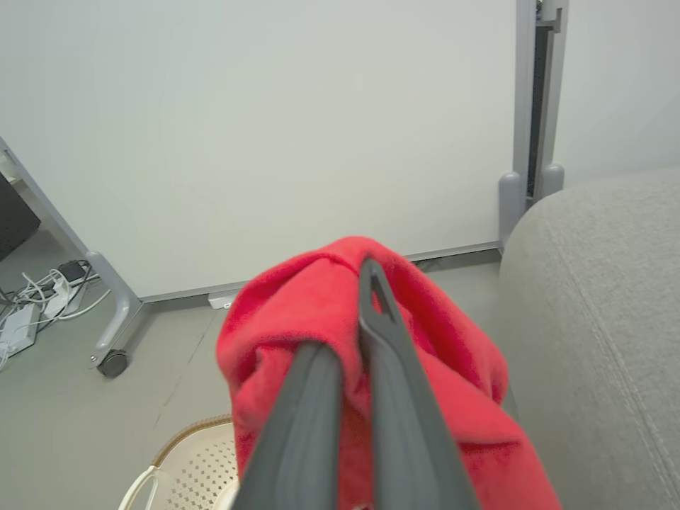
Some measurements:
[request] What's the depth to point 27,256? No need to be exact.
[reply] 1.67 m or so.
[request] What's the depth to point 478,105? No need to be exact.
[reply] 0.57 m or so.
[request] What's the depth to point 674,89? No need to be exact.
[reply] 0.52 m or so.
